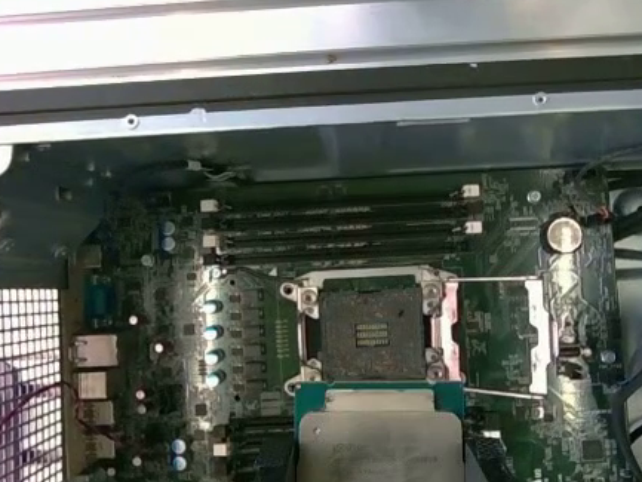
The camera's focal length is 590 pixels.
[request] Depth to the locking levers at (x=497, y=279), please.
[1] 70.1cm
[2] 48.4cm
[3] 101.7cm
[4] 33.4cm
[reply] 4
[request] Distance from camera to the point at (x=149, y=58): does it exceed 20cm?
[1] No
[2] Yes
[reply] 2
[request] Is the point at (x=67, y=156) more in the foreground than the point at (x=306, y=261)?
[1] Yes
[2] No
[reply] 1
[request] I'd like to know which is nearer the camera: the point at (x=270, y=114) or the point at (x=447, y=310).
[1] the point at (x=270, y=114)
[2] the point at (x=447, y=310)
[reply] 1
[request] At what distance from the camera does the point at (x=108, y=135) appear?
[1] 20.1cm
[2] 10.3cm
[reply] 1
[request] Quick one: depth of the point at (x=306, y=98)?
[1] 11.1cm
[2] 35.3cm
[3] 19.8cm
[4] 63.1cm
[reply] 3
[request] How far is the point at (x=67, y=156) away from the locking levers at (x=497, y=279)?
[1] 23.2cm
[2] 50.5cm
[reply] 1
